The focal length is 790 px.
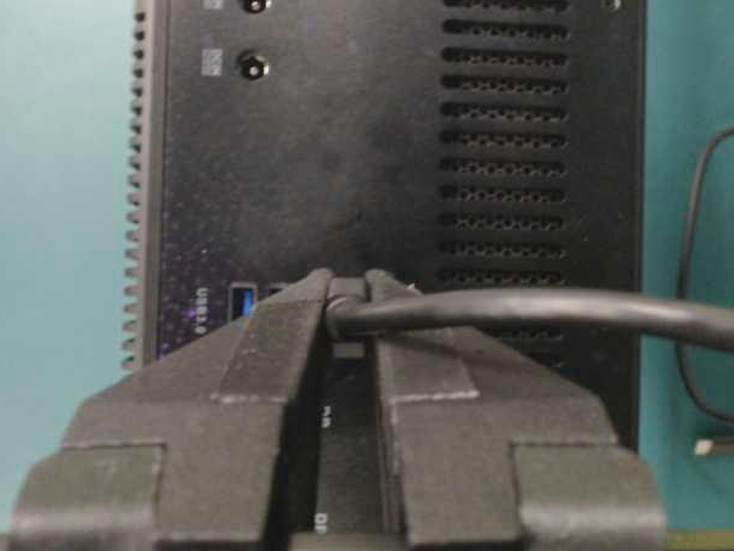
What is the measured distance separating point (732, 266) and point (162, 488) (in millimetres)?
351

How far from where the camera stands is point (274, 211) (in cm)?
16.1

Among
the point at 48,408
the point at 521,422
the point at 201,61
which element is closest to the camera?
the point at 521,422

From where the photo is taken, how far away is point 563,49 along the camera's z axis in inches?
6.59

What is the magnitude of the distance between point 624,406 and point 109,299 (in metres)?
0.21

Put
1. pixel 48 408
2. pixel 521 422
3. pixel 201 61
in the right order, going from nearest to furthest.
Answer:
pixel 521 422, pixel 201 61, pixel 48 408

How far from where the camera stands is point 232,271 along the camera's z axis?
0.530ft

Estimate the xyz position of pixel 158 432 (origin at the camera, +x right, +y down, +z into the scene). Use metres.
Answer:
(-0.021, 0.016, 0.081)

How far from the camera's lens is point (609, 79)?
0.556 ft

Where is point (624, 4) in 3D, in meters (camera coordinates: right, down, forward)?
(0.055, -0.058, 0.169)

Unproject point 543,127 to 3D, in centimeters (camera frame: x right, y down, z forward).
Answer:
(3.7, -3.1, 16.8)

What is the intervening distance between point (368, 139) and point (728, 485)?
0.28 metres

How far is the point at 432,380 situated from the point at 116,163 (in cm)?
25.8

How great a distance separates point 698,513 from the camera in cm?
35.2

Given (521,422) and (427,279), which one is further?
(427,279)

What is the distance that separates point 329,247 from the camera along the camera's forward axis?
6.59 inches

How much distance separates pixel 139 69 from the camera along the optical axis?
0.526ft

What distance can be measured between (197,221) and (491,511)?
0.10 m

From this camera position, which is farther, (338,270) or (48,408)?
(48,408)

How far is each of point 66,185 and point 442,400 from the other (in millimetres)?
271

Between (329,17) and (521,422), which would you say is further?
(329,17)

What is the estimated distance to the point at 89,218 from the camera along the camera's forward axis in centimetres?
32.0

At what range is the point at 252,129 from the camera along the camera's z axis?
16.0cm
